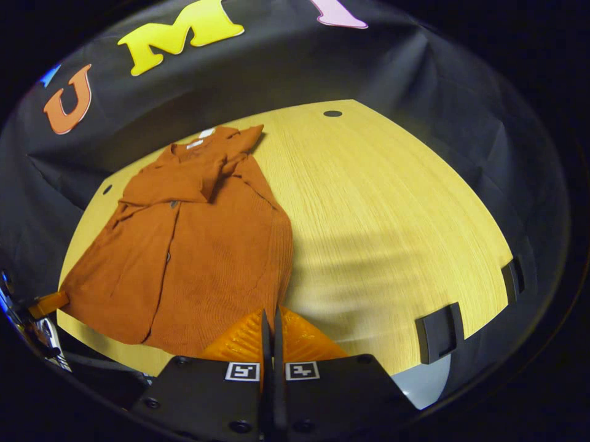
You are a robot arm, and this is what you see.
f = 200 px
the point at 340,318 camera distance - 7 inches
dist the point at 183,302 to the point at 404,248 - 11 inches
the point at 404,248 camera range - 9 inches
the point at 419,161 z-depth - 13 inches
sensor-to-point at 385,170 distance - 12 inches
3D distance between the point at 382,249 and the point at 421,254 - 2 inches
